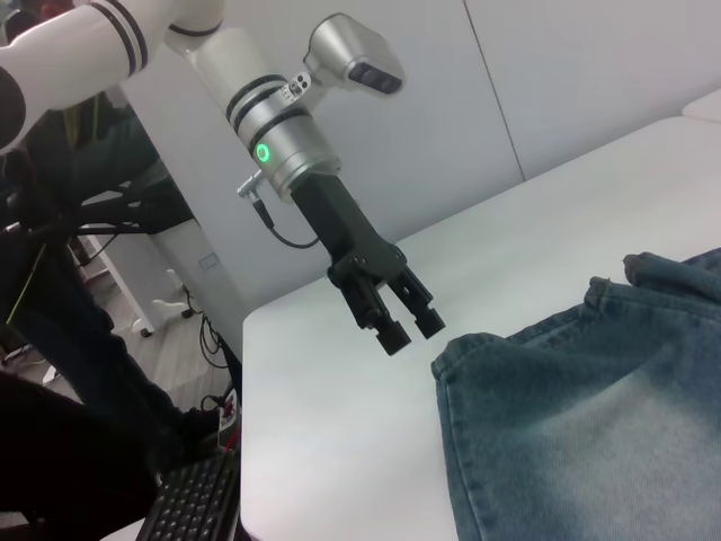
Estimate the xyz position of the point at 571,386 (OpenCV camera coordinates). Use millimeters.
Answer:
(141, 79, 474)

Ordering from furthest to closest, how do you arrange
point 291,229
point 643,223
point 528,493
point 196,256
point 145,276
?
point 145,276 → point 196,256 → point 291,229 → point 643,223 → point 528,493

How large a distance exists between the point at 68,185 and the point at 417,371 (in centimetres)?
92.4

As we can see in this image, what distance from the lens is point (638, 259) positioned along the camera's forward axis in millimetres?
559

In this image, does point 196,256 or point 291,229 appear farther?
point 196,256

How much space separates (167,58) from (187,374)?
5.858 feet

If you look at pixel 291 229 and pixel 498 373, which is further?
pixel 291 229

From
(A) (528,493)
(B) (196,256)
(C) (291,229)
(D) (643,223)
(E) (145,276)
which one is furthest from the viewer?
(E) (145,276)

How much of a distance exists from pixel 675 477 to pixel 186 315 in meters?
2.693

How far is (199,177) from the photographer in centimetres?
80.9

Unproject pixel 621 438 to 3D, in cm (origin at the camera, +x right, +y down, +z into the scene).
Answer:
(15.2, 10.0, 41.3)

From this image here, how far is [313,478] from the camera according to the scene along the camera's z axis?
1.659 ft

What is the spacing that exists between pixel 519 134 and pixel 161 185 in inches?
27.45

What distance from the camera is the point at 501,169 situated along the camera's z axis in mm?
880

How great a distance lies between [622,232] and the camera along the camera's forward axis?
640 millimetres

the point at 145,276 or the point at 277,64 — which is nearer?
the point at 277,64

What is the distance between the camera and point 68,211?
1.277 meters

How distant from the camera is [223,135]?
0.792m

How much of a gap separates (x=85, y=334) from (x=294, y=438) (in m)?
1.017

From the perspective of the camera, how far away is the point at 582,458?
1.352 ft

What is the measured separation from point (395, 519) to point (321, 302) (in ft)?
1.277

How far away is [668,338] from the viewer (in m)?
0.474

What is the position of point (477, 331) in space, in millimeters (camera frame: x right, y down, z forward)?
(94, 52, 589)
